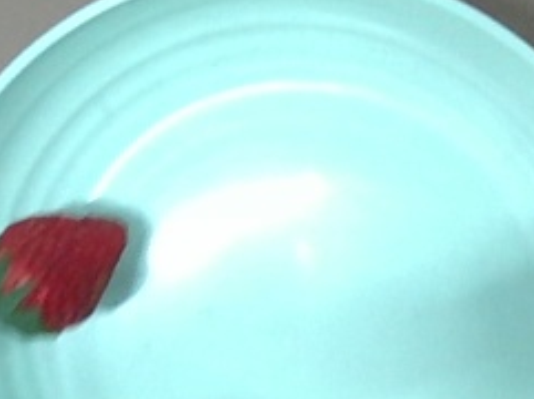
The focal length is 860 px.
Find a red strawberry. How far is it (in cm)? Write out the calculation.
Location: (43, 273)
Edge pixels: (52, 216), (52, 331)
Span in the image = 331 − 216 = 115 px
Actual span ≈ 3.0 cm
Depth = focal length × actual span / span in the image = 860 × 3.0 / 115 = 22.4 cm
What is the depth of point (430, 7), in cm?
19.9
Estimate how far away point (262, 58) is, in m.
0.223
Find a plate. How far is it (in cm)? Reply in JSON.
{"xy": [402, 253], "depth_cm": 23.1}
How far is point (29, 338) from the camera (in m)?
0.217
